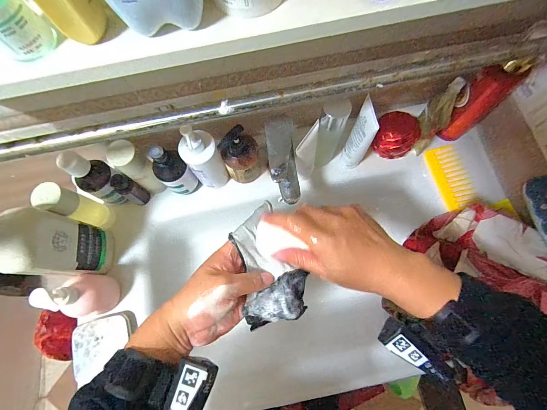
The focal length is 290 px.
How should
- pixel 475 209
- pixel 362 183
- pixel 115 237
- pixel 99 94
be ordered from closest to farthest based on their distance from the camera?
1. pixel 99 94
2. pixel 475 209
3. pixel 115 237
4. pixel 362 183

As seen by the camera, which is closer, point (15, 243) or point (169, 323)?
point (169, 323)

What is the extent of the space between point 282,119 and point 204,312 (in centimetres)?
29.4

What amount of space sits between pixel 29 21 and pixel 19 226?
259mm

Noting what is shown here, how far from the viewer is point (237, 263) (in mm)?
324

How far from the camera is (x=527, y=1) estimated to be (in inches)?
13.44

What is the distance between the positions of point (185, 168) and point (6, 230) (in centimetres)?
23.6

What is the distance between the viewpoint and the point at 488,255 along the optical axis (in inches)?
17.33

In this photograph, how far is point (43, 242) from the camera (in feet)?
1.247

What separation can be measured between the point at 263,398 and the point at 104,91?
21.27 inches

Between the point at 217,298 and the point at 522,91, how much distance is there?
58.4cm

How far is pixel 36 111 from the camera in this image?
0.399 m

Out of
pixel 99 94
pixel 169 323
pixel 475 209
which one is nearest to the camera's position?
pixel 169 323

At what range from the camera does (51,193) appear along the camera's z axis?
419 mm

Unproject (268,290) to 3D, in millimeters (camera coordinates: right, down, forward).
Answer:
(-6, 99, 329)

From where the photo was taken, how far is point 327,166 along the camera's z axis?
0.569m

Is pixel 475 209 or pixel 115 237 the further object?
pixel 115 237

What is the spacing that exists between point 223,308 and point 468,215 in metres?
0.411

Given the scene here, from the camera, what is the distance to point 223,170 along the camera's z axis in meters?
0.518

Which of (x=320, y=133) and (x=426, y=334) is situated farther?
(x=320, y=133)

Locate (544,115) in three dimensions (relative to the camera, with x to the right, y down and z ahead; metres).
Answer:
(0.426, -0.141, 0.449)

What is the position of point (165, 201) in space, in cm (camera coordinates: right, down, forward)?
(-21.6, -0.7, 57.2)

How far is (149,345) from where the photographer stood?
0.271m
